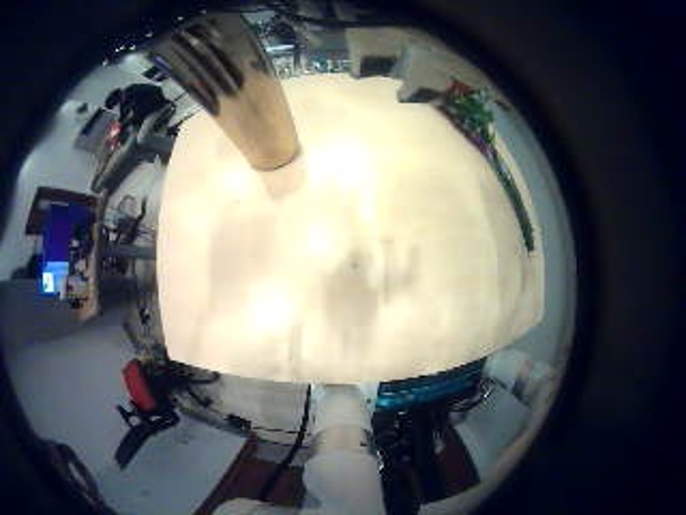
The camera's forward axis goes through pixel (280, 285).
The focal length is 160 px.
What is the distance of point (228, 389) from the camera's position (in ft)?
4.03

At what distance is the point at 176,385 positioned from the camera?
3.743 ft

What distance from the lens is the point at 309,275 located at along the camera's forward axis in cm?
25.5

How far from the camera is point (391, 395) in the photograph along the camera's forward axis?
0.874 feet

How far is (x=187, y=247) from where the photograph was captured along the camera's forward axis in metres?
0.31

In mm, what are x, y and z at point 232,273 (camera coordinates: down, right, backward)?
(-22, -91, -289)

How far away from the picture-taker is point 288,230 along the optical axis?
26.2 cm

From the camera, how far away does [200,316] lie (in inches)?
12.22

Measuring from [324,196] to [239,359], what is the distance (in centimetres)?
33.7

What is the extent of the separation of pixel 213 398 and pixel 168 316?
144.2 cm

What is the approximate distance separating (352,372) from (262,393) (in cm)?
120.3

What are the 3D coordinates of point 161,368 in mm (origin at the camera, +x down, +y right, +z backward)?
(811, -1179, -1231)

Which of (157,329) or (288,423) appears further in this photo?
(157,329)

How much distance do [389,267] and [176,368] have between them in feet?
6.12

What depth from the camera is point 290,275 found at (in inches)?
10.35

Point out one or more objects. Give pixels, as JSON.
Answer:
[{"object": "vase", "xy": [241, 91]}]

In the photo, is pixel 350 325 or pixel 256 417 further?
pixel 256 417

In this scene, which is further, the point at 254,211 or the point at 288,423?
the point at 288,423
